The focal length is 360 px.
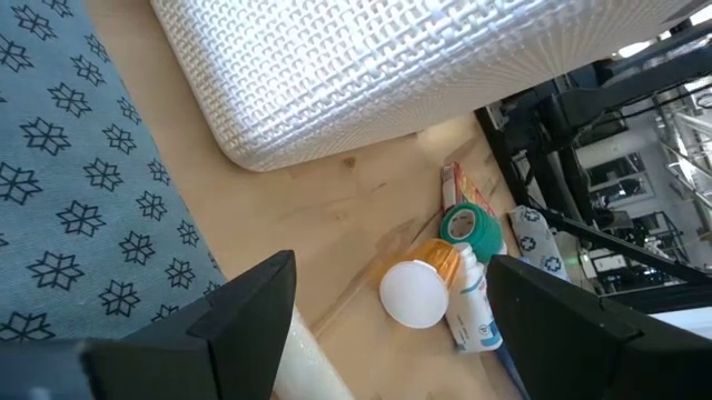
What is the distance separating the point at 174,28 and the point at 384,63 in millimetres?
98

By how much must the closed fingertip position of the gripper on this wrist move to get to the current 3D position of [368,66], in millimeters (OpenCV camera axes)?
(-7, -64, 10)

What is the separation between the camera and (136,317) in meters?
0.09

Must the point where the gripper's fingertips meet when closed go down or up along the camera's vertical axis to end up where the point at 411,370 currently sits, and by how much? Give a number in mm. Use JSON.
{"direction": "down", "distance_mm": 86}

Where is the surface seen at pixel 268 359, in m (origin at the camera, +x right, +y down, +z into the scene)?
(-0.021, 0.036, 0.082)

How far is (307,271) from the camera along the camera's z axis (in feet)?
0.61

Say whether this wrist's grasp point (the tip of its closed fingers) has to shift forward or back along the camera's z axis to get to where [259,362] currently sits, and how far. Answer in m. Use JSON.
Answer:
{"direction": "back", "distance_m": 0.033}

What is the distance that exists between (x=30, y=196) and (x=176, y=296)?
39 millimetres

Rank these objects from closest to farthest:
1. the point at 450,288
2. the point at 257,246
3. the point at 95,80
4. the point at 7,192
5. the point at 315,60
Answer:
the point at 7,192 → the point at 95,80 → the point at 315,60 → the point at 257,246 → the point at 450,288

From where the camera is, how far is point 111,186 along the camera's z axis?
8.8 centimetres

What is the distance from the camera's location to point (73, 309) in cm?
7.5

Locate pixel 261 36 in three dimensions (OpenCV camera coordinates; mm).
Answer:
(-36, -62, 133)

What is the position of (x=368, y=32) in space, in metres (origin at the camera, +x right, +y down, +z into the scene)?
(0.003, -0.055, 0.115)

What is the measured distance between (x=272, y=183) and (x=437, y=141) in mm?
220

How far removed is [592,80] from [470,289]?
0.53 meters

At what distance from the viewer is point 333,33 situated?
4.74 inches

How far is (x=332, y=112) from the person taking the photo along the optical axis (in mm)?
133

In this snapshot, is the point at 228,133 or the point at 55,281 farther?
the point at 228,133

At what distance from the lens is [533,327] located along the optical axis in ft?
0.27

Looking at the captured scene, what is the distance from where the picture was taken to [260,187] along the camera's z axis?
0.18m

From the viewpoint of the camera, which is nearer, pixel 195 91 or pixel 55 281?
pixel 55 281

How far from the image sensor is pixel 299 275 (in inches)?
7.06

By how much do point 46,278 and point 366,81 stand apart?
100 mm

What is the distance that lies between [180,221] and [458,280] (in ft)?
0.59

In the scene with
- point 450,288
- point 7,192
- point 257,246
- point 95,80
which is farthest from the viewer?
point 450,288

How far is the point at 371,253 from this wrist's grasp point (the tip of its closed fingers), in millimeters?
120

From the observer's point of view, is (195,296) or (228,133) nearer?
(195,296)
